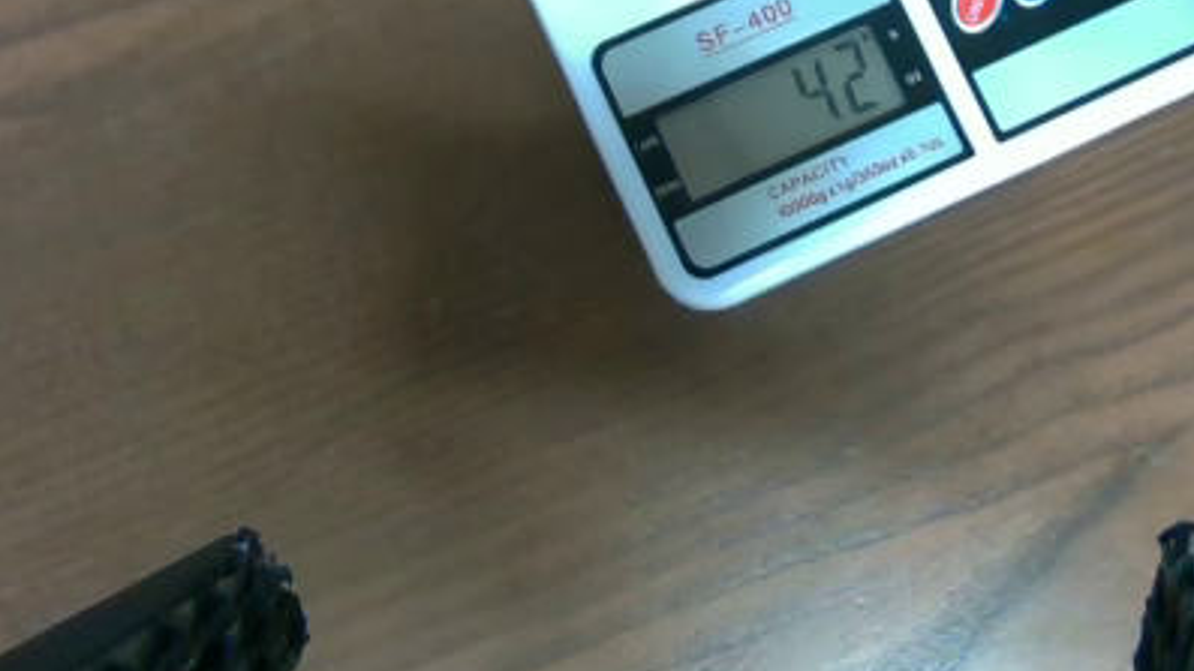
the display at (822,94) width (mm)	20
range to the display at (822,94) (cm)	21
